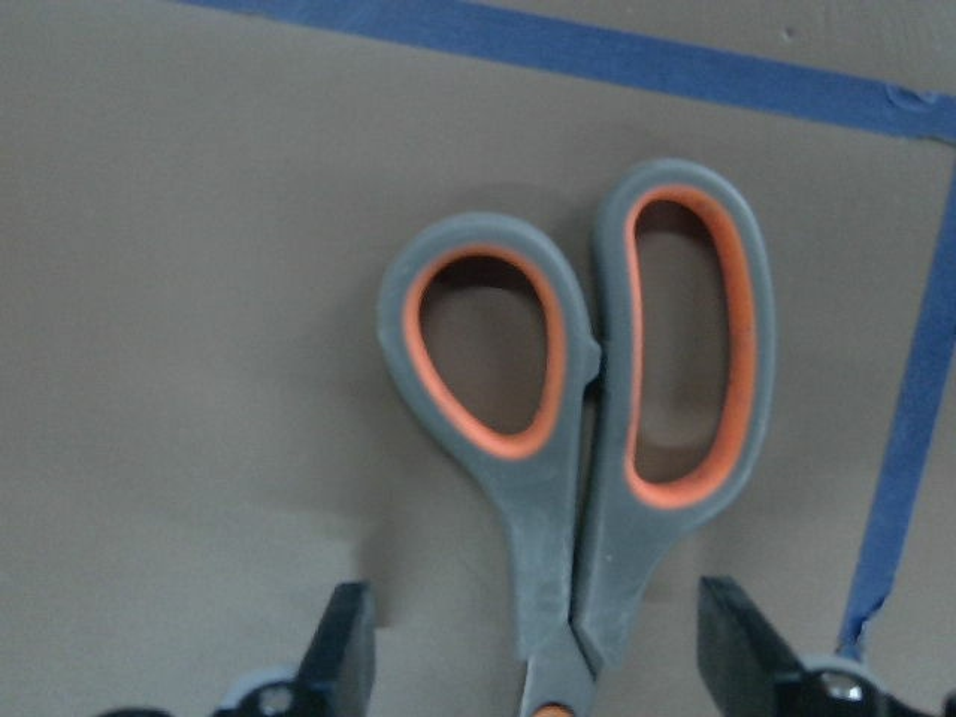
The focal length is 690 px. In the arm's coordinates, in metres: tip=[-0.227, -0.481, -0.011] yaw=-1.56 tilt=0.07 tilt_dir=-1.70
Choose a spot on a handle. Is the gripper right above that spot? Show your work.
Handle: pixel (635, 519)
Going straight down, the gripper lands at: (532, 610)
Error right in the picture ≈ 0.020 m
Error up in the picture ≈ 0.025 m
Picture right, in the arm's axes = (cos(yaw), sin(yaw)) = (cos(-1.56), sin(-1.56)) = (0.011, -1.000)
Picture up, in the arm's axes = (-sin(yaw), cos(yaw)) = (1.000, 0.011)
Move = error right · picture right + error up · picture up = 0.020 · (0.011, -1.000) + 0.025 · (1.000, 0.011) = (0.025, -0.020) m
Goal = tip + move = (-0.227, -0.481) + (0.025, -0.020) = (-0.202, -0.501) m
Distance to move = √(0.025² + (-0.020)²) = 0.032 m
Lined up (within 0.02 m)? 0.032 ≥ 0.02, so no
